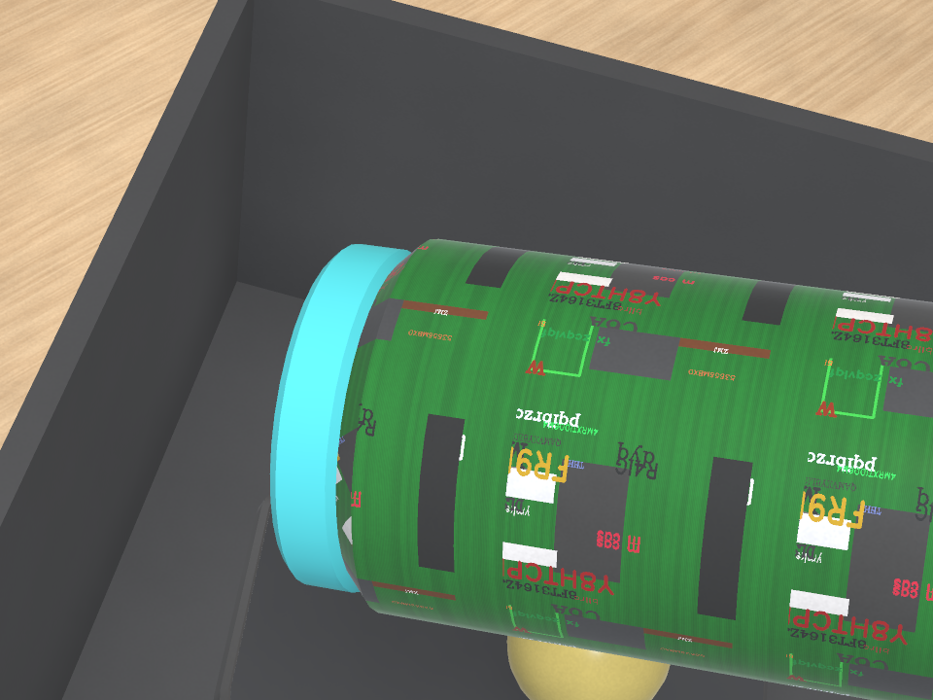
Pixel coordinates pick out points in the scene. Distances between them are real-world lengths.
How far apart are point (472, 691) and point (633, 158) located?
14.2 centimetres

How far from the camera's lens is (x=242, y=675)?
467 millimetres

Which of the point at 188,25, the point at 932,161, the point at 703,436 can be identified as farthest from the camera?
the point at 188,25

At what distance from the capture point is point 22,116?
632 mm

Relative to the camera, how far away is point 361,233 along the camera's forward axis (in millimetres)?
570

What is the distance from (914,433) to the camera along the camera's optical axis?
0.391 m

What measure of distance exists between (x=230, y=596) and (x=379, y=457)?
13.4 cm

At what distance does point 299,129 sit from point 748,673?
20.4 cm

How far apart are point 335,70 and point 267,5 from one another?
0.025 m

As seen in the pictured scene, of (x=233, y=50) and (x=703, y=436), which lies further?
(x=233, y=50)

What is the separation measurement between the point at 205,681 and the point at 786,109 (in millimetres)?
206

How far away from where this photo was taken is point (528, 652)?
474 mm

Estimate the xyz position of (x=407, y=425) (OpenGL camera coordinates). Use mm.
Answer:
(-12, -15, -413)

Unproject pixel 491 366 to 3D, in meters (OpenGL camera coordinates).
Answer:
(0.005, -0.003, -0.412)

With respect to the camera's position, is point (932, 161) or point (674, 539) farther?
point (932, 161)

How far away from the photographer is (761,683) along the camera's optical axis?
1.726 ft

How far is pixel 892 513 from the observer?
1.275 ft

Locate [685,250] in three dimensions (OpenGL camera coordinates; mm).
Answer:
(59, 27, -544)

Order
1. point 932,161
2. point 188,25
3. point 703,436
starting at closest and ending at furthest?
point 703,436 < point 932,161 < point 188,25

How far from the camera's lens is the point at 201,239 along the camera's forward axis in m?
0.528

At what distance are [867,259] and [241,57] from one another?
17.1 centimetres

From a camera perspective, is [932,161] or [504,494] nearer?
[504,494]

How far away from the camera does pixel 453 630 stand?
19.53 inches
